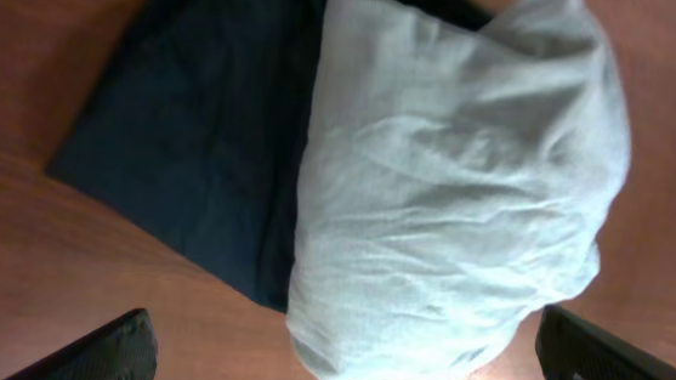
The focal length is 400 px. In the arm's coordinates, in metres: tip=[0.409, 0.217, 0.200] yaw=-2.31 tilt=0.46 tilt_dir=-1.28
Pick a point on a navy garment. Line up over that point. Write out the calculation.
Navy garment: at (182, 147)
Going straight down, the gripper lands at: (294, 239)
Gap right in the image ≈ -0.060 m
Gap up in the image ≈ 0.048 m
Image right, in the arm's axes = (cos(yaw), sin(yaw)) = (cos(-2.31), sin(-2.31)) = (-0.674, -0.739)
Image up, in the arm's axes = (-sin(yaw), cos(yaw)) = (0.739, -0.674)
Move = gap right × image right + gap up × image up = -0.060 × (-0.674, -0.739) + 0.048 × (0.739, -0.674) = (0.076, 0.012) m
Target = tip + move = (0.409, 0.217) + (0.076, 0.012) = (0.485, 0.229) m
Length of the move = √(0.076² + 0.012²) = 0.077 m
Lined up already (within 0.02 m)? 0.077 ≥ 0.02, so no
